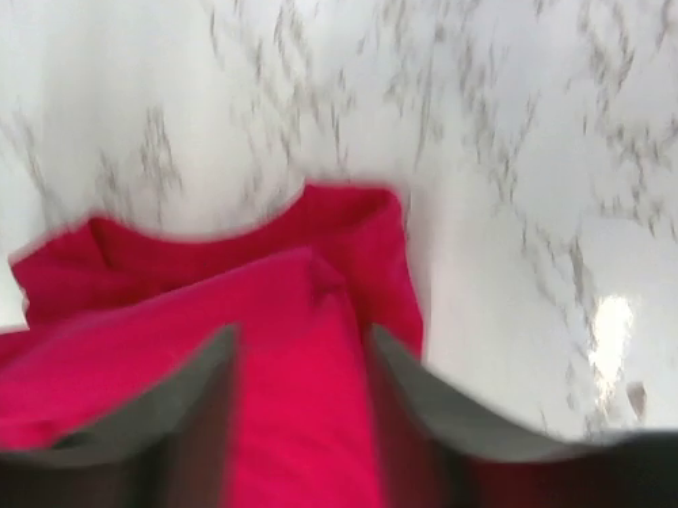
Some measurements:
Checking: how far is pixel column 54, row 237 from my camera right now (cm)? Approx. 33.0 cm.
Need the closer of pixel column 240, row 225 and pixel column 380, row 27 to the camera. Pixel column 380, row 27.
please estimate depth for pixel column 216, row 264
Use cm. Approx. 29.4 cm.
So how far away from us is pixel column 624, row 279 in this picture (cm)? Approx. 22.9 cm.
